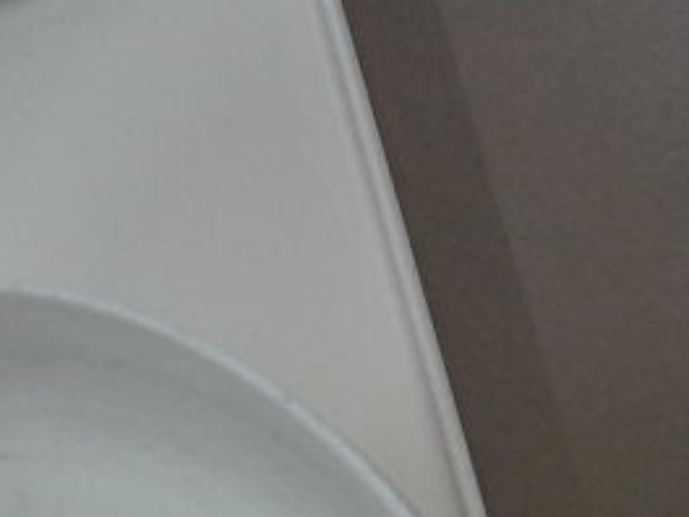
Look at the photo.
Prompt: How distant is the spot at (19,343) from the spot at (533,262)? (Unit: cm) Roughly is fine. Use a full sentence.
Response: The spot at (533,262) and the spot at (19,343) are 10 cm apart.

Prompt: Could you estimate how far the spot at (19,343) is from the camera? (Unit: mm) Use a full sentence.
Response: In this image, the depth of the spot at (19,343) is roughly 197 mm.

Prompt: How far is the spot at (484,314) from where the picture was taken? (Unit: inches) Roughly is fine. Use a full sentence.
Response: From the viewpoint of this photo, the spot at (484,314) is 9 in away.

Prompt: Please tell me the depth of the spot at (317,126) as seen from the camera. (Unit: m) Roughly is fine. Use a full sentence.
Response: Along the camera's viewing axis, the spot at (317,126) is 0.25 m out.

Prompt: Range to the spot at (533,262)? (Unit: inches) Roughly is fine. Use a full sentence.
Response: The spot at (533,262) lies at roughly 9 in from the camera.

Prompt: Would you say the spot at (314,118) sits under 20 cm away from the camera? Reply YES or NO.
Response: NO

